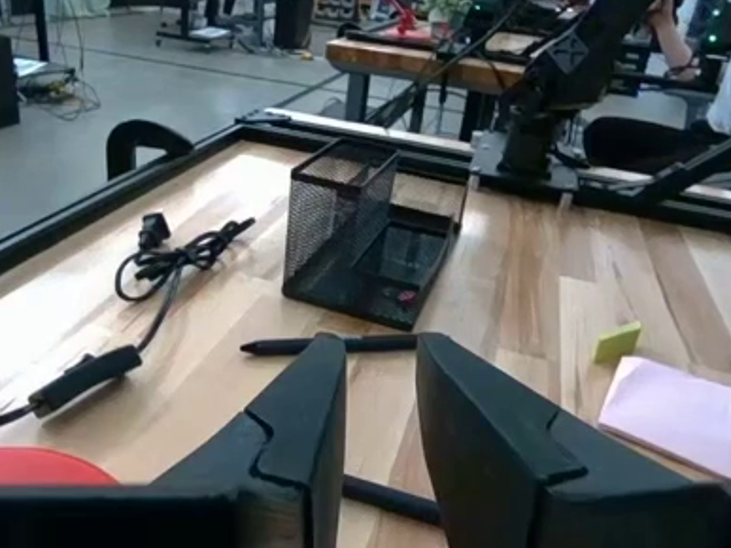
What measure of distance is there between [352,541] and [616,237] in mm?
468

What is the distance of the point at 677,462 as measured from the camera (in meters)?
0.347

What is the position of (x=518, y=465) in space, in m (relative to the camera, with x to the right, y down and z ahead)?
(0.016, 0.020, 0.064)

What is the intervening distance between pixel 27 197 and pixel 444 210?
7.485ft

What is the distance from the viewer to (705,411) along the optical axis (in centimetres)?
38.3

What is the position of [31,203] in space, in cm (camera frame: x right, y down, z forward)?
(-132.7, -28.1, 234.2)

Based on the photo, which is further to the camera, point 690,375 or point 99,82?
point 99,82

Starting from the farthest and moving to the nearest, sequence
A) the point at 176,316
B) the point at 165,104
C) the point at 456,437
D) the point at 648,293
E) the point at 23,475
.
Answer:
the point at 165,104 > the point at 648,293 > the point at 176,316 > the point at 23,475 > the point at 456,437

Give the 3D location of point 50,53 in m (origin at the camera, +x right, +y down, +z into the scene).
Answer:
(-2.102, -1.466, 3.912)

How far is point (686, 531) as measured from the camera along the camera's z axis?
4.0cm

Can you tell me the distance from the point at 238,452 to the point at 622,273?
0.547m

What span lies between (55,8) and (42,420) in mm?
4678

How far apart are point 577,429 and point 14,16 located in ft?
14.595

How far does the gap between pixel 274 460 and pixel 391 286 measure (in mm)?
417

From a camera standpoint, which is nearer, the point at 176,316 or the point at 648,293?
the point at 176,316

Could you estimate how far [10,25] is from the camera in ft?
11.775

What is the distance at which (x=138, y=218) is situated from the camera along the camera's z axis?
0.545m

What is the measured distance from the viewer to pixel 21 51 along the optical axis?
370.5 centimetres

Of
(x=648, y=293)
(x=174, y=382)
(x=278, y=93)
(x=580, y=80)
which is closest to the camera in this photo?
(x=174, y=382)

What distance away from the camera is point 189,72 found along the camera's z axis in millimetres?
4088

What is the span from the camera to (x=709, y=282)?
0.558 m

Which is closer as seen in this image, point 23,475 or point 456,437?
point 456,437

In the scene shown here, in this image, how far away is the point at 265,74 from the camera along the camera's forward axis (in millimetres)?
4056
